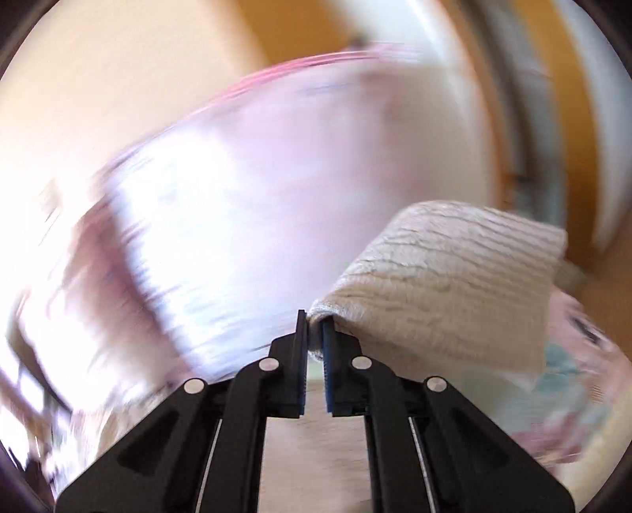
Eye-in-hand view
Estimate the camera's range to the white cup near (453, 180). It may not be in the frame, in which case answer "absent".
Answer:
absent
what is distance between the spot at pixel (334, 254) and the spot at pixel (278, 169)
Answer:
About 4.2 inches
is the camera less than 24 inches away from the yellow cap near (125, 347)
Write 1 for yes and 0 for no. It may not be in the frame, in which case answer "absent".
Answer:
absent
